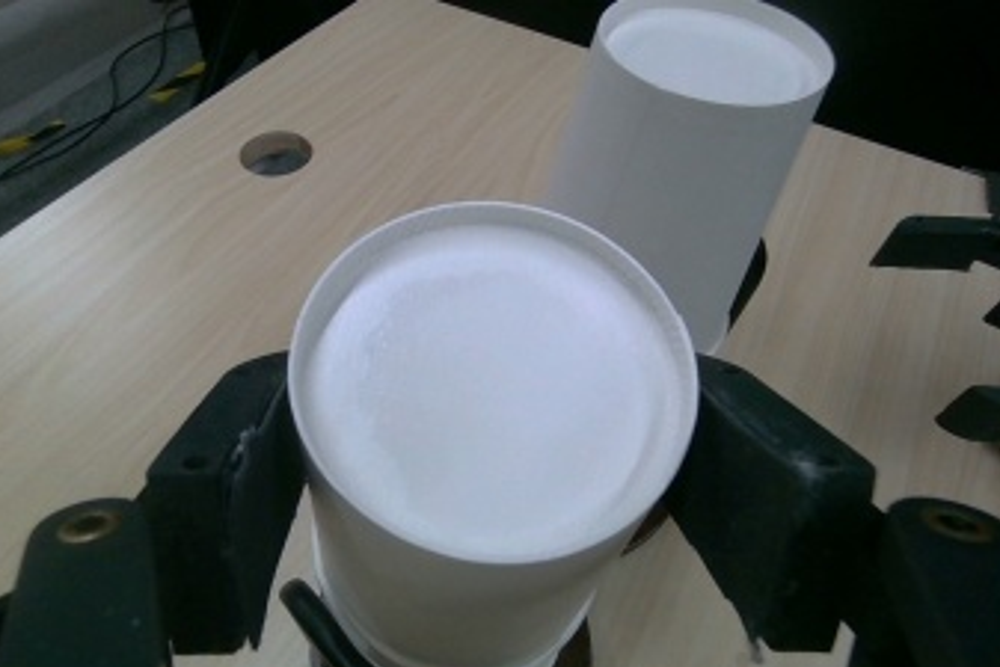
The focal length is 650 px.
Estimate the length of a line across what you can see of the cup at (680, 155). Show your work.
Real size ≈ 5.2 cm
Opposite edges: (575, 112), (775, 194)
Size in pixels = √((775 − 575)² + (194 − 112)²) = 216 px
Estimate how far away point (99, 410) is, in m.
0.32
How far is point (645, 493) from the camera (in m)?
0.08
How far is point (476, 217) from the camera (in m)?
0.09
